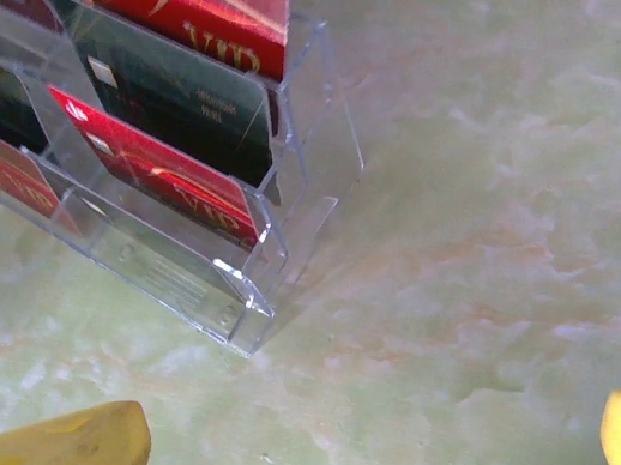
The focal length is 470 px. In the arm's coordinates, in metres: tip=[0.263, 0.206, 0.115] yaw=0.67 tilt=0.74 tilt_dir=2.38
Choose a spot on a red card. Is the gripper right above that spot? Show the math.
Red card: pixel (168, 175)
Spot straight below the gripper: (405, 398)
Offset right in the image ≈ -0.081 m
Offset up in the image ≈ 0.082 m
Image right, in the arm's axes = (cos(yaw), sin(yaw)) = (cos(0.67), sin(0.67)) = (0.784, 0.621)
Image up, in the arm's axes = (-sin(yaw), cos(yaw)) = (-0.621, 0.784)
Move = offset right × image right + offset up × image up = -0.081 × (0.784, 0.621) + 0.082 × (-0.621, 0.784) = (-0.114, 0.014) m
New position = tip + move = (0.263, 0.206) + (-0.114, 0.014) = (0.149, 0.220) m
Length of the move = √((-0.114)² + 0.014²) = 0.115 m
Lined up (within 0.02 m)? 0.115 ≥ 0.02, so no
